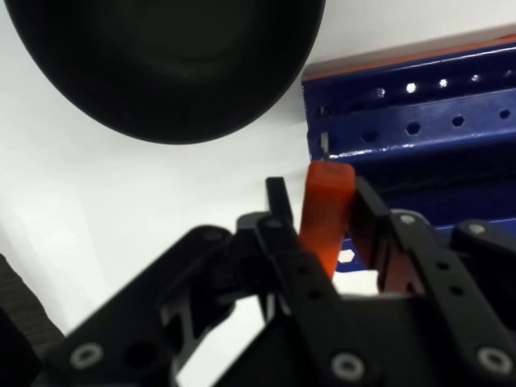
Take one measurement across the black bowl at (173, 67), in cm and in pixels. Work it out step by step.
Physical size ≈ 16.1 cm
Opposite edges: (43, 71), (299, 71)
Apparent size = 299 - 43 = 256 px
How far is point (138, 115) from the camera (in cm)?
27.4
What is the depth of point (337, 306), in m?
0.081
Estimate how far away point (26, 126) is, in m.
0.337
